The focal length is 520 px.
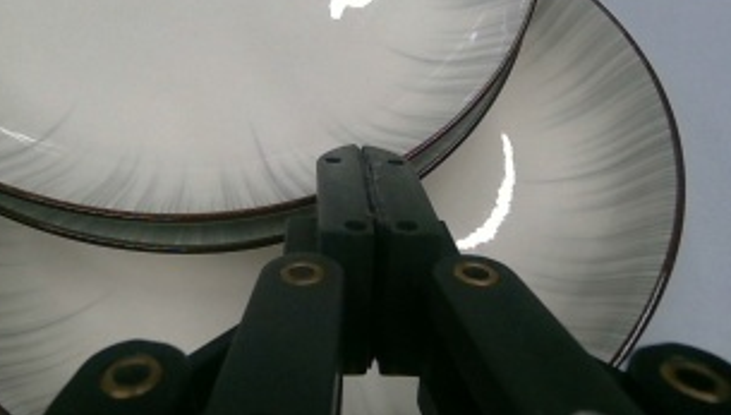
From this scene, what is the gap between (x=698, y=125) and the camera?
6.68 inches

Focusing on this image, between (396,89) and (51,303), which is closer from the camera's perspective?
(51,303)

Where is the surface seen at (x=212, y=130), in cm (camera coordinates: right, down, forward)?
(-4.4, -2.2, 14.5)

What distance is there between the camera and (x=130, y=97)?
148 millimetres

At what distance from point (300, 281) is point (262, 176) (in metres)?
0.073

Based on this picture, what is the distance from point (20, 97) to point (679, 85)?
203 millimetres

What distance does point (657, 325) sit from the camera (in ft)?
0.405

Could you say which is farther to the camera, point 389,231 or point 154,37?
point 154,37

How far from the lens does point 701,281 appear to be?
14.2 centimetres

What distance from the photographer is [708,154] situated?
164mm

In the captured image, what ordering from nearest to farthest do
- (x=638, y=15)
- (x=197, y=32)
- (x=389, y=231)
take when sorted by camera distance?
1. (x=389, y=231)
2. (x=197, y=32)
3. (x=638, y=15)

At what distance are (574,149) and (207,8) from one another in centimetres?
12.1

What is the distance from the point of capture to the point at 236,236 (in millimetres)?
110

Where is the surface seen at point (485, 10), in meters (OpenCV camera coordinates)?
(0.036, -0.059, 0.157)

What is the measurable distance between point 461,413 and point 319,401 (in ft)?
0.080

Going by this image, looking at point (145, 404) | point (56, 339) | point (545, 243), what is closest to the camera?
point (145, 404)

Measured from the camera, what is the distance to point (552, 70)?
154 millimetres

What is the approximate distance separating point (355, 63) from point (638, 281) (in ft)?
0.320

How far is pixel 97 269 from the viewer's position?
117 mm

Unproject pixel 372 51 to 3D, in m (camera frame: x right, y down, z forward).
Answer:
(0.002, -0.050, 0.164)

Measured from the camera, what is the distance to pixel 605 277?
0.124m
